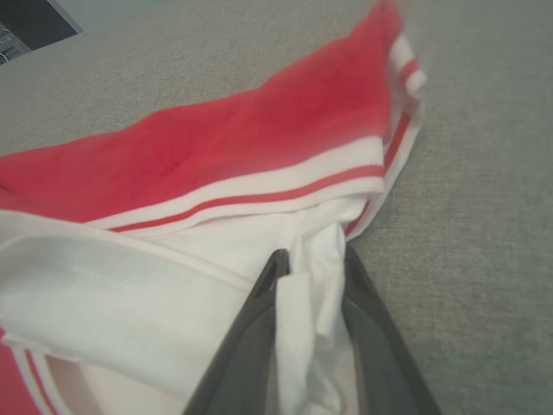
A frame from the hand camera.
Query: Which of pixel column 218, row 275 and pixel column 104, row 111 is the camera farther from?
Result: pixel column 104, row 111
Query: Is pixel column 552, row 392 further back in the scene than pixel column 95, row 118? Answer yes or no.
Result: no
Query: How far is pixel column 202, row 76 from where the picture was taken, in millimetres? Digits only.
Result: 179
